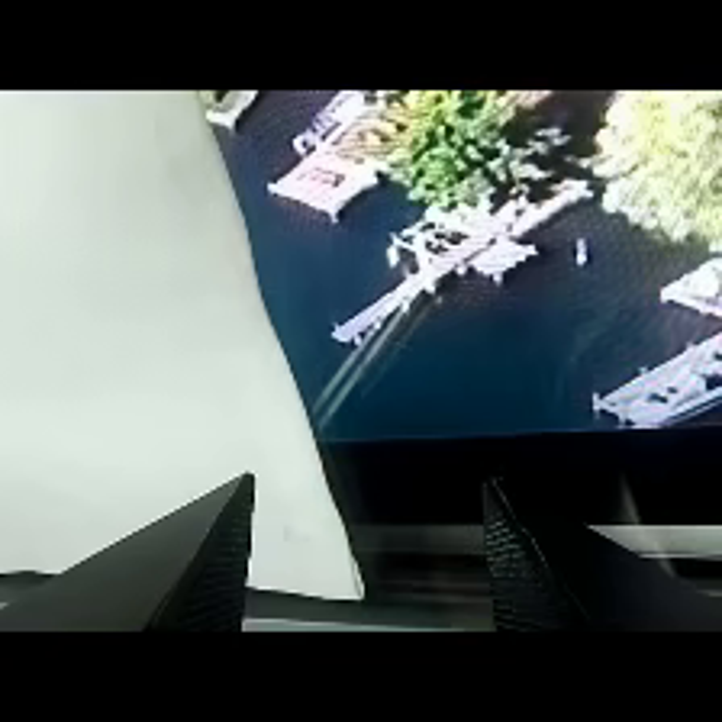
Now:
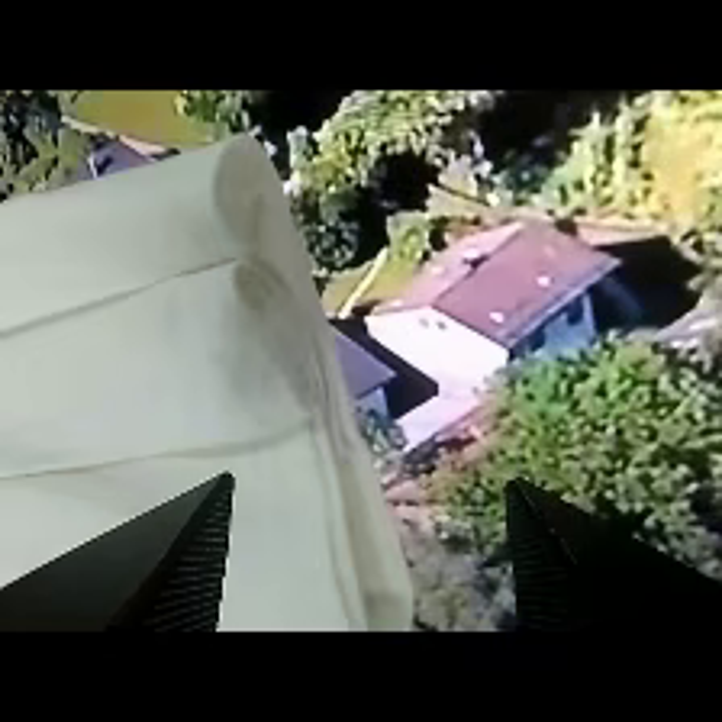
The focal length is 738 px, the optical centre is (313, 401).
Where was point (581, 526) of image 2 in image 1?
on the gripper
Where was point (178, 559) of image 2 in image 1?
on the gripper
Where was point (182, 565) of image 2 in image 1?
on the gripper
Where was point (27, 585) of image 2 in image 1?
on the gripper
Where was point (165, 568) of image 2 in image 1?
on the gripper
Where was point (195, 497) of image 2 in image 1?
on the gripper
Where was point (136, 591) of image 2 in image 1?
on the gripper
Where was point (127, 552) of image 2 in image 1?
on the gripper
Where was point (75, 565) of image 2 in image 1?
on the gripper
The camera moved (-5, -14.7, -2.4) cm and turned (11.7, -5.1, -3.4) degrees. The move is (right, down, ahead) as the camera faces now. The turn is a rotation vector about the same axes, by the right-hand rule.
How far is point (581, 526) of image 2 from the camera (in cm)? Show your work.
Match in image 1: it moves with the camera, so can't triangulate
Depth: about 14.5 cm
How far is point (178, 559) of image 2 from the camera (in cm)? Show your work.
Match in image 1: it moves with the camera, so can't triangulate
Depth: about 13.7 cm
